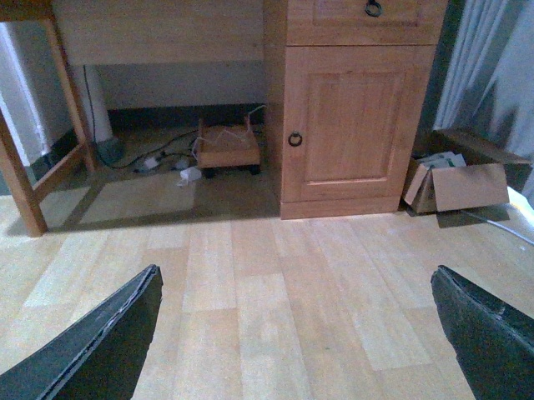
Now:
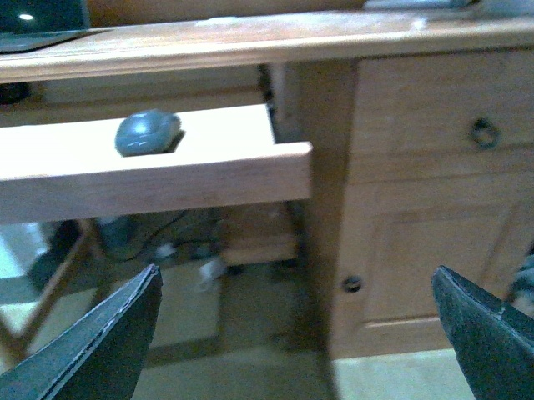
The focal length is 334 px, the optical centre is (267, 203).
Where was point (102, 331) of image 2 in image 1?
on the gripper
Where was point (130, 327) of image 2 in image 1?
on the gripper
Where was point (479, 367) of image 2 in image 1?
on the gripper
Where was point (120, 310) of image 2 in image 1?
on the gripper
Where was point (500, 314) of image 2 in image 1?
on the gripper
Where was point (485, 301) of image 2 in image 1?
on the gripper
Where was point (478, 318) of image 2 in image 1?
on the gripper
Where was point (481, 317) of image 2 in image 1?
on the gripper
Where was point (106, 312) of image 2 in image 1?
on the gripper
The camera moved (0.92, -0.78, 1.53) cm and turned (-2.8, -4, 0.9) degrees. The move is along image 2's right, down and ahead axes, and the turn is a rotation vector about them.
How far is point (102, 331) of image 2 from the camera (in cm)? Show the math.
Match in image 1: it moves with the camera, so can't triangulate
Depth ≈ 7.2 cm
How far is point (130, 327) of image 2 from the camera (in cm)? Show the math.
Match in image 1: it moves with the camera, so can't triangulate
Depth ≈ 8.2 cm
